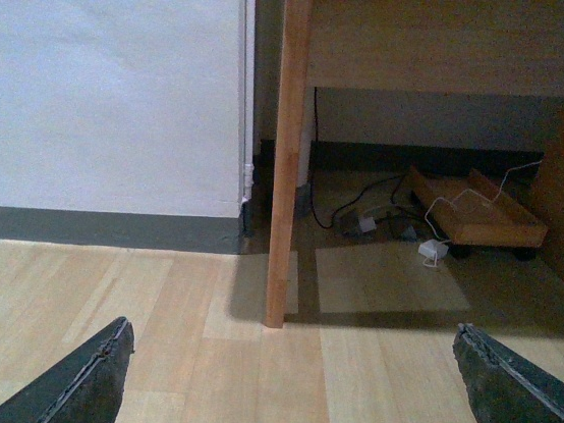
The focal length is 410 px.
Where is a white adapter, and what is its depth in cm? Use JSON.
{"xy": [433, 250], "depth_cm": 112.0}
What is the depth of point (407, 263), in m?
1.081
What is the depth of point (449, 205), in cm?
120.0
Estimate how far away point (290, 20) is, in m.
0.580
